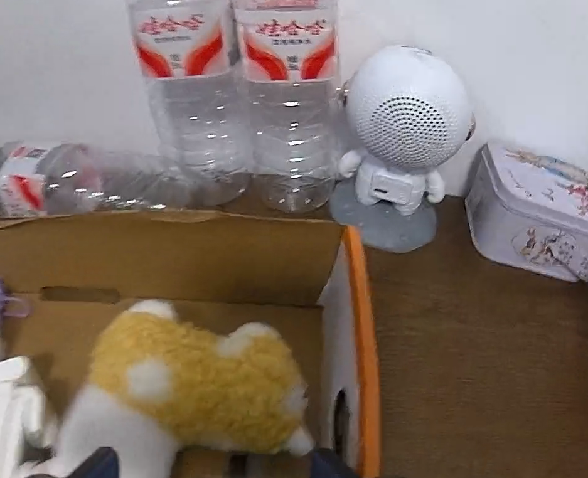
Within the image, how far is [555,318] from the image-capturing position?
0.300 meters

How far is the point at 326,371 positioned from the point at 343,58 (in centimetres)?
21.0

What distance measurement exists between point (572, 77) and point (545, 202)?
109mm

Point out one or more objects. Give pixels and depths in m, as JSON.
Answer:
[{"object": "brown table", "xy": [497, 372], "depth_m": 0.265}, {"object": "orange-rimmed cardboard box", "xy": [366, 334], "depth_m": 0.189}, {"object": "white robot-shaped speaker", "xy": [403, 127], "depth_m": 0.271}, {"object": "patterned tin", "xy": [535, 209], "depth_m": 0.295}]

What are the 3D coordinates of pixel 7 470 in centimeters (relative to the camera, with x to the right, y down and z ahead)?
(-13.1, 10.2, 16.5)

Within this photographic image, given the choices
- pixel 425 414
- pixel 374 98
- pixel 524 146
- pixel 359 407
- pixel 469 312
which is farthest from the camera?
pixel 524 146

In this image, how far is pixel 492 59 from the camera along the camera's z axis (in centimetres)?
30.3

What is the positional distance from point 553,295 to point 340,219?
173mm

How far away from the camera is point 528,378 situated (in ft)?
0.864

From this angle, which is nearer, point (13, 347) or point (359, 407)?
point (359, 407)

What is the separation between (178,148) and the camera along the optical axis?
1.071 feet

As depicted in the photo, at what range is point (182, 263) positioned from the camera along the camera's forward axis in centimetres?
25.9

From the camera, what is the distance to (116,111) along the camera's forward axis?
348mm

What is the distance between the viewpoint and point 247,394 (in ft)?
0.620

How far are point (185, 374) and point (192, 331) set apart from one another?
0.073ft

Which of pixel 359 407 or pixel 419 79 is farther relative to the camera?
pixel 419 79

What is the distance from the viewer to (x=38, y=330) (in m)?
0.256

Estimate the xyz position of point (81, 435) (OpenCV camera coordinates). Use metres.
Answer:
(-0.089, 0.080, 0.168)
